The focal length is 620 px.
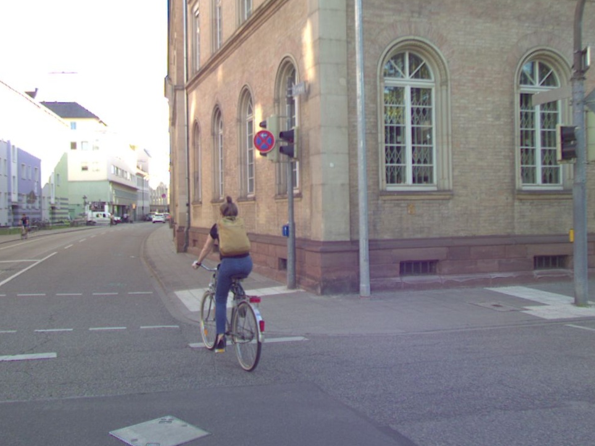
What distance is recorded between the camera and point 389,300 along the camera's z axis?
10.3 meters

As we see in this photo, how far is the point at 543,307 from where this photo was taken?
9.97 metres

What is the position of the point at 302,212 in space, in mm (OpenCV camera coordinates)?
(94, -199, 11985)

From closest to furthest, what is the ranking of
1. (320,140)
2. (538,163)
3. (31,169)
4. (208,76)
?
(320,140)
(538,163)
(208,76)
(31,169)

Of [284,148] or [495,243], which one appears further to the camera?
[495,243]

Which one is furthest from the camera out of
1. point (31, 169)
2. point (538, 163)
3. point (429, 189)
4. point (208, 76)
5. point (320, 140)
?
point (31, 169)

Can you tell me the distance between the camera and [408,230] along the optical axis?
11.5 m

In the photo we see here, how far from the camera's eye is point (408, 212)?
11533mm

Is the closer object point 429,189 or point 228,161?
point 429,189

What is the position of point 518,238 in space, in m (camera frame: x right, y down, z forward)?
(4.31, 0.28, 12.40)

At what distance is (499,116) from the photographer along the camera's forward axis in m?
12.3

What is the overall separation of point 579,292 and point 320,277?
4.22 meters

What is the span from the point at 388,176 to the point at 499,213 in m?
2.42

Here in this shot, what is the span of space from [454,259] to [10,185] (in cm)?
4858

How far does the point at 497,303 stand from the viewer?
10058 mm

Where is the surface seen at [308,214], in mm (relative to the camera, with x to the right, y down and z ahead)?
(211, -162, 11669)

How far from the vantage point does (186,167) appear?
72.7 feet

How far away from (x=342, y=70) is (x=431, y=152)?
2.61m

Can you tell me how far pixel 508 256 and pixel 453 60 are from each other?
3.83 m

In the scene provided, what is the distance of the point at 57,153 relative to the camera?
70.3 meters

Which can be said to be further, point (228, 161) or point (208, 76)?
point (208, 76)

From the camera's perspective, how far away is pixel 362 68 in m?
10.4

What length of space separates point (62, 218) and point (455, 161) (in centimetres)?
6778
